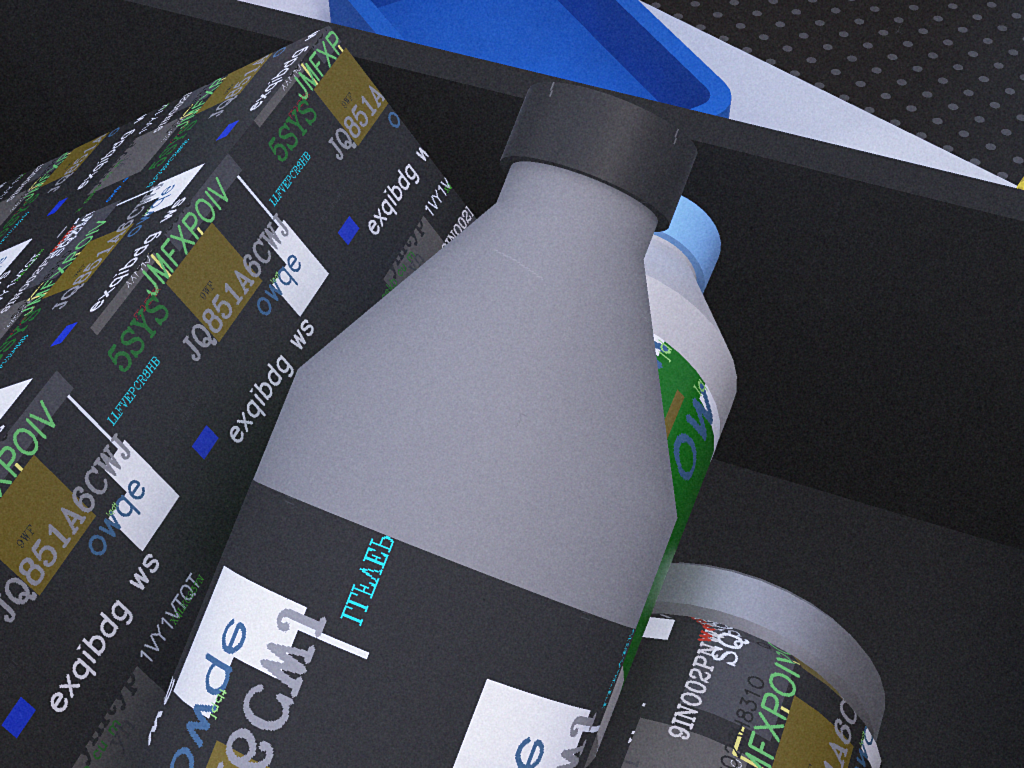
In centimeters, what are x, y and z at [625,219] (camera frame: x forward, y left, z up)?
(25.1, -1.8, 2.6)

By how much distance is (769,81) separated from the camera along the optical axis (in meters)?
0.602

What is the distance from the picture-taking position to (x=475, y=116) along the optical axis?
41.4 cm

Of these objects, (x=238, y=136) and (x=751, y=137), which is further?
(x=751, y=137)

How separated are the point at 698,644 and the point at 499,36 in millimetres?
340

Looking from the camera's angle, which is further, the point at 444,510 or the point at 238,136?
the point at 238,136

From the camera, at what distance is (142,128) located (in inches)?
16.11

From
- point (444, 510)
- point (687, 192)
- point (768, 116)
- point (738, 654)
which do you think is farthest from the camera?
point (768, 116)

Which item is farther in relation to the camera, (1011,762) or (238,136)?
(1011,762)

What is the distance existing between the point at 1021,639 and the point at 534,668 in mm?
248

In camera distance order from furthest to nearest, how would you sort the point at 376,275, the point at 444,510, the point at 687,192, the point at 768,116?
1. the point at 768,116
2. the point at 687,192
3. the point at 376,275
4. the point at 444,510

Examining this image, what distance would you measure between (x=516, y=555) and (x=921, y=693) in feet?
0.760

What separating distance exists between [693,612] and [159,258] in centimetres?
13.7

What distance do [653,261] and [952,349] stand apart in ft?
0.334

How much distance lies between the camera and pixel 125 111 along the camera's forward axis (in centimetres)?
46.3

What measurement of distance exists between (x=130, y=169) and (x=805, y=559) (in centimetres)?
21.4

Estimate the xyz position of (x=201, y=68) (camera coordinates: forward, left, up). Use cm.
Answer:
(43.9, 8.6, 8.7)

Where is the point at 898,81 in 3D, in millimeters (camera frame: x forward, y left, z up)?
(1830, -445, 348)

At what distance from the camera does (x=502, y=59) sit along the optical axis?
1.989ft

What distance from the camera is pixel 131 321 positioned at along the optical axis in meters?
0.315

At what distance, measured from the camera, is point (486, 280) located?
0.792 feet

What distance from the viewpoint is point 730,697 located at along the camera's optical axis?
1.079ft

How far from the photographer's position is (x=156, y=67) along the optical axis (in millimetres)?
445
